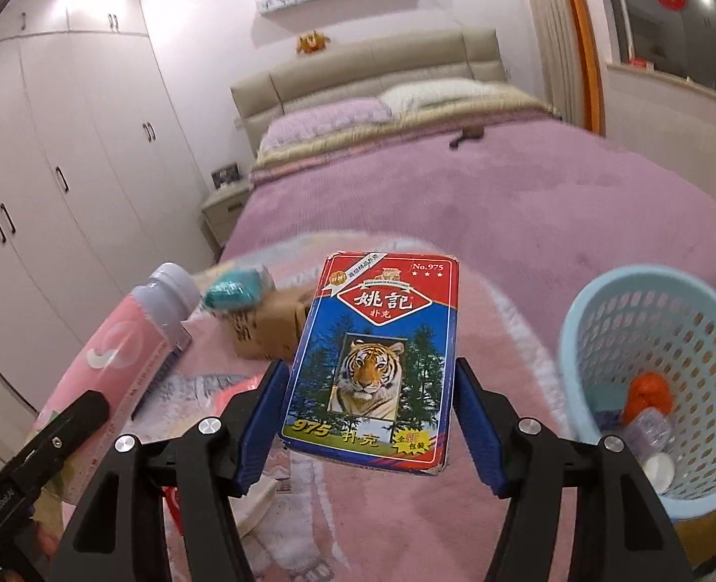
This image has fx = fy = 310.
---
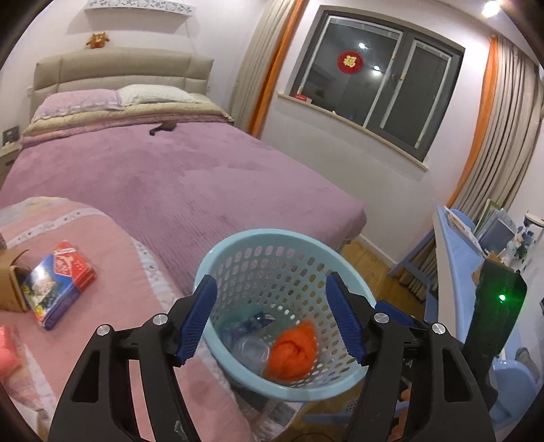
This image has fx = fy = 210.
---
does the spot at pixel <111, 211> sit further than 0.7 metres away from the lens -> No.
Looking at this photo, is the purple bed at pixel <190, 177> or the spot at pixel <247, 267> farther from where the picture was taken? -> The purple bed at pixel <190, 177>.
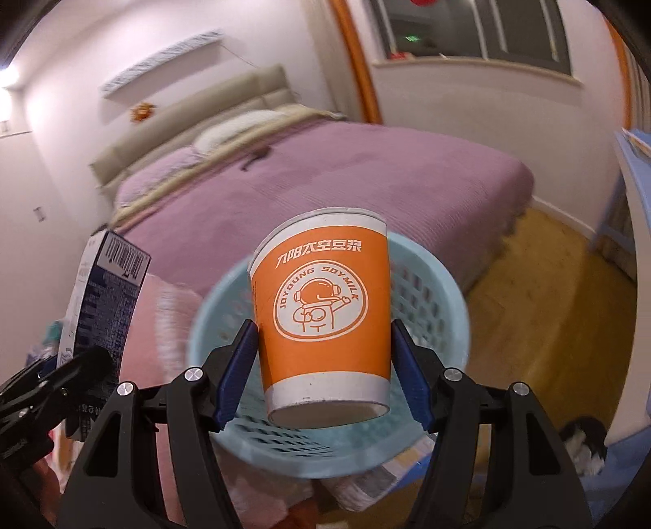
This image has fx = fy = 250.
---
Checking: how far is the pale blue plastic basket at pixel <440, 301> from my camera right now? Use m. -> Around 0.208 metres.
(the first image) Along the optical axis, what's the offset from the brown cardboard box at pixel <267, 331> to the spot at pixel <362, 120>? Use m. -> Around 1.132 metres.
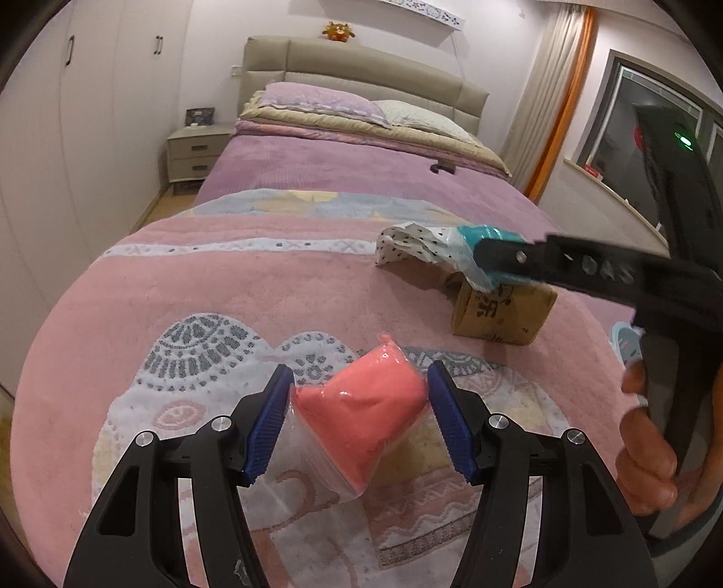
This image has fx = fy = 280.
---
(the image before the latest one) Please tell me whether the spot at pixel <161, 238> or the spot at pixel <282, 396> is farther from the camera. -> The spot at pixel <161, 238>.
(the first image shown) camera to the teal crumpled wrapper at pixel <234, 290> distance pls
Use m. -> Around 0.250 metres.
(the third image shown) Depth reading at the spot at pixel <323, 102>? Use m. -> Around 2.209 metres.
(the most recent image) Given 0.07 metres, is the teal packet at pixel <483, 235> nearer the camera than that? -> No.
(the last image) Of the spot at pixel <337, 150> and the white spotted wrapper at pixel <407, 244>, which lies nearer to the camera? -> The white spotted wrapper at pixel <407, 244>.
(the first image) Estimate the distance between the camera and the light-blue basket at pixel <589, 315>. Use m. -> Around 0.235 metres.
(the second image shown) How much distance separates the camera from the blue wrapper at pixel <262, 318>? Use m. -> Around 0.412 metres.
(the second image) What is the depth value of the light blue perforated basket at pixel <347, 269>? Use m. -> Around 0.336 metres.
